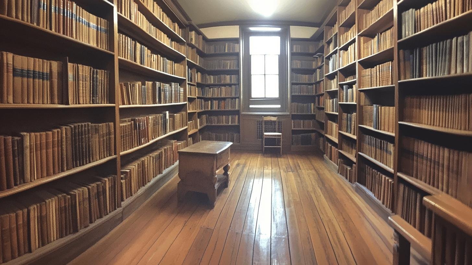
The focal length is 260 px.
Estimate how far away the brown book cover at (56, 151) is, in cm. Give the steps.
Opposite edges: (56, 129), (56, 173)
Actual size ≈ 30.6 cm
Apparent size = 173 − 129 = 44 px
Distance from the camera = focal length × actual size / apparent size = 260 × 30.6 / 44 = 180.8 cm
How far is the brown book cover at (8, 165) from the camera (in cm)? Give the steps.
Opposite edges: (7, 136), (10, 188)
Actual size ≈ 30.2 cm
Apparent size = √((10 − 7)² + (188 − 136)²) = 52 px
Distance from the camera = focal length × actual size / apparent size = 260 × 30.2 / 52 = 151.0 cm
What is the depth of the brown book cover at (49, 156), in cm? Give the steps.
Opposite edges: (48, 131), (49, 175)
Actual size ≈ 29.9 cm
Apparent size = √((49 − 48)² + (175 − 131)²) = 44 px
Distance from the camera = focal length × actual size / apparent size = 260 × 29.9 / 44 = 176.7 cm
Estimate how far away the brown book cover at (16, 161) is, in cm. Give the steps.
Opposite edges: (16, 136), (19, 184)
Actual size ≈ 28.0 cm
Apparent size = √((19 − 16)² + (184 − 136)²) = 48 px
Distance from the camera = focal length × actual size / apparent size = 260 × 28.0 / 48 = 151.7 cm
